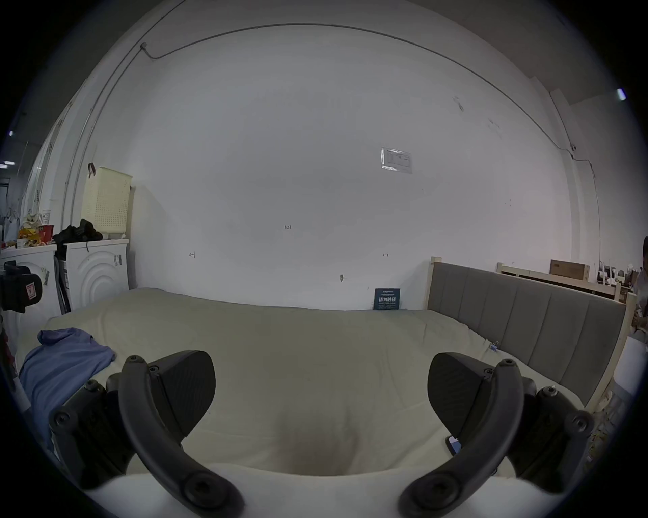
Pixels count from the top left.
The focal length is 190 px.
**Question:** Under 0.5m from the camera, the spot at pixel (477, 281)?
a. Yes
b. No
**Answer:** b. No

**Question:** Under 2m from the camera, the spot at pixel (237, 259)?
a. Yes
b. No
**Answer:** a. Yes

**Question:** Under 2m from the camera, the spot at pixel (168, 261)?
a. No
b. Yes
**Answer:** b. Yes

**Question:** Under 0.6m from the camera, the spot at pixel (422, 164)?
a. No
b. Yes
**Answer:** a. No

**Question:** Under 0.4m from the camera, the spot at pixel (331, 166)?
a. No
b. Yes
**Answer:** a. No

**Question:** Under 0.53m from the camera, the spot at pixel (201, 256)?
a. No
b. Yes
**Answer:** a. No

